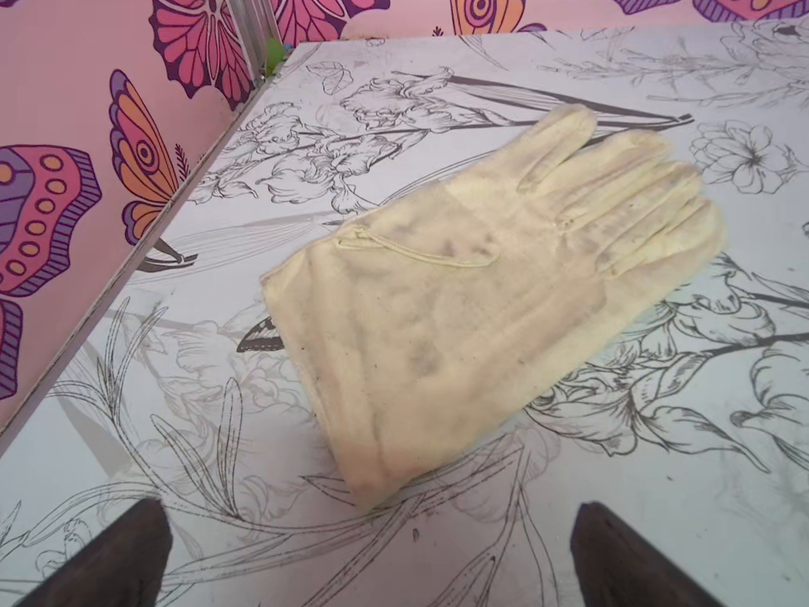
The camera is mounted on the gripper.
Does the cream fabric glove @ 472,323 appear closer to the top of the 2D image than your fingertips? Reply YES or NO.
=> YES.
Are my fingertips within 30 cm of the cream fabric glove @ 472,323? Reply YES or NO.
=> YES.
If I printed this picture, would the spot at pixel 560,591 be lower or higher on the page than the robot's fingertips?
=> Lower.
